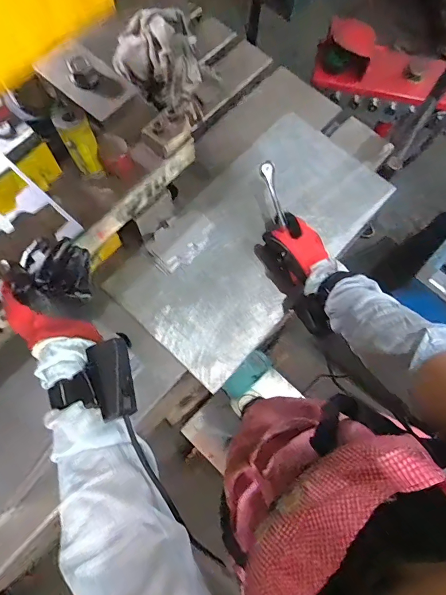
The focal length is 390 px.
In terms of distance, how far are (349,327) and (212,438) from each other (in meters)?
1.018

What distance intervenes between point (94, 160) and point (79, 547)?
45.4 centimetres

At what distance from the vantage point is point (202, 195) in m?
0.705

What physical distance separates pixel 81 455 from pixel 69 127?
38.9cm

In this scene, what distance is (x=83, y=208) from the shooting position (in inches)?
21.26

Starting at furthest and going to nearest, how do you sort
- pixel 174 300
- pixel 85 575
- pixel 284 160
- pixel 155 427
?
pixel 155 427, pixel 284 160, pixel 174 300, pixel 85 575

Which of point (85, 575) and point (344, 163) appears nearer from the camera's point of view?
point (85, 575)

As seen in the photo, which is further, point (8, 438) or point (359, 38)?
point (359, 38)

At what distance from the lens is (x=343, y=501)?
27.5 cm

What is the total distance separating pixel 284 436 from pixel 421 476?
0.420 m

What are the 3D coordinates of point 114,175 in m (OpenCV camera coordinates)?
(-0.156, -0.177, 0.563)

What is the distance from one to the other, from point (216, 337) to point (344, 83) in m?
0.974

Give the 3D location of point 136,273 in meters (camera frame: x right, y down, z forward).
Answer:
(-0.149, -0.041, 0.666)

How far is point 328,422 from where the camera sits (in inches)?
20.69

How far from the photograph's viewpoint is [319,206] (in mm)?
724

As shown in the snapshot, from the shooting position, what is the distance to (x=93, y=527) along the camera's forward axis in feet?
1.057

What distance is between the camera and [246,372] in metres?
1.369

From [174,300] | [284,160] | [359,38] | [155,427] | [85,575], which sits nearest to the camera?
[85,575]

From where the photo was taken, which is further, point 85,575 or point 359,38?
point 359,38

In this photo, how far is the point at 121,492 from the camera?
0.338 metres

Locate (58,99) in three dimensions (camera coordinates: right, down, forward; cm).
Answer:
(-23.5, -28.3, 55.6)

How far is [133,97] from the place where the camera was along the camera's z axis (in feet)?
1.920

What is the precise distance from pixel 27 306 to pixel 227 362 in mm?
329
